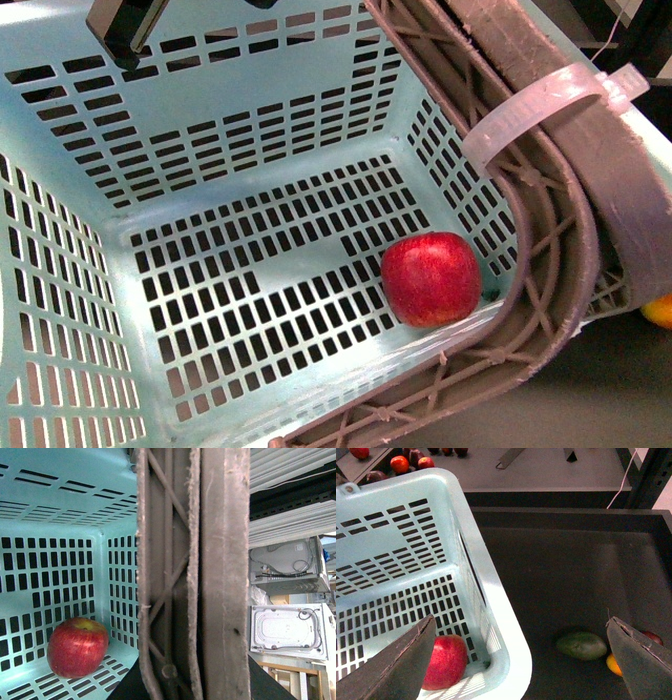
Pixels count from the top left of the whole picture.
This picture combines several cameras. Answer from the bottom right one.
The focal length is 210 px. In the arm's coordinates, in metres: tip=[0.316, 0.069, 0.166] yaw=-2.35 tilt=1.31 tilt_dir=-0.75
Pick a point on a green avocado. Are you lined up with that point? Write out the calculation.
Green avocado: pixel (582, 645)
Going straight down, the gripper lands at: (524, 682)
Gap right in the image ≈ 0.121 m
Gap up in the image ≈ 0.148 m
Image right, in the arm's axes = (cos(yaw), sin(yaw)) = (cos(-2.35), sin(-2.35)) = (-0.703, -0.711)
Image up, in the arm's axes = (-sin(yaw), cos(yaw)) = (0.711, -0.703)
Move = gap right × image right + gap up × image up = 0.121 × (-0.703, -0.711) + 0.148 × (0.711, -0.703) = (0.020, -0.190) m
Target = tip + move = (0.316, 0.069) + (0.020, -0.190) = (0.336, -0.121) m
Distance to move = √(0.020² + (-0.190)²) = 0.191 m
Lined up (within 0.02 m)? 0.191 ≥ 0.02, so no
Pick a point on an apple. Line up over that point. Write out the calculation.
Apple: pixel (446, 660)
Going straight down, the gripper lands at: (524, 682)
Gap right in the image ≈ -0.102 m
Gap up in the image ≈ 0.061 m
Image right, in the arm's axes = (cos(yaw), sin(yaw)) = (cos(-2.35), sin(-2.35)) = (-0.703, -0.711)
Image up, in the arm's axes = (-sin(yaw), cos(yaw)) = (0.711, -0.703)
Move = gap right × image right + gap up × image up = -0.102 × (-0.703, -0.711) + 0.061 × (0.711, -0.703) = (0.115, 0.030) m
Target = tip + move = (0.316, 0.069) + (0.115, 0.030) = (0.431, 0.099) m
Distance to move = √(0.115² + 0.030²) = 0.119 m
Lined up before moving (within 0.02 m)? 0.119 ≥ 0.02, so no
